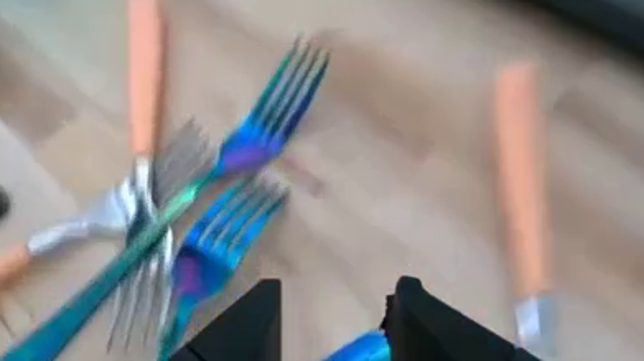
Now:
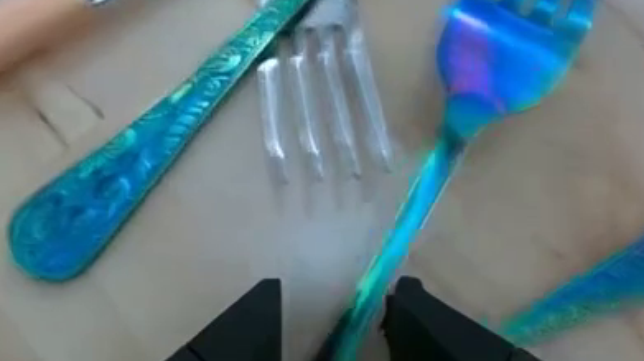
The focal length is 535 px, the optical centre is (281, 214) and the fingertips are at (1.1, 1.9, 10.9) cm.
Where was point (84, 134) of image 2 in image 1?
[23, 328]
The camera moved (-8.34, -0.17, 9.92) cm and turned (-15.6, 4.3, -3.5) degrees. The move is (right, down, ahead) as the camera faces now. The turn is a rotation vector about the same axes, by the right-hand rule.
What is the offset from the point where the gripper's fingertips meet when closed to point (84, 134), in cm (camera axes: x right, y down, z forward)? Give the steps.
Same point in image 1: (23, 328)
Lens distortion: small
Corrected for the turn = (23, 328) rotated by (15.6, -4.3, 3.5) degrees = (-26, 165)
Parallax in x = -26 - 84 = -110 px
Pixels from centre = -26 - 281 = -307 px
Depth = (focal length * move right - pixels from centre * move ahead) / parallax = (535 * (-8.34) - (-307) * 9.92) / (-110) = (-4461.9 - (-3045.44)) / (-110) = -1416.46 / (-110) = 12.9 cm
Right of the camera = (x - centre x) * depth / focal length = (84 - 281) * 12.9 / 535 = -4.8 cm
Down from the camera = (y - centre y) * depth / focal length = (134 - 214) * 12.9 / 535 = -1.9 cm
Offset = (right, down, depth) - fingertips = (-4.8, -1.9, 12.9) - (1.1, 1.9, 10.9) = (-5.9, -3.8, 2.0) cm
Is that point where the fingertips would close? no
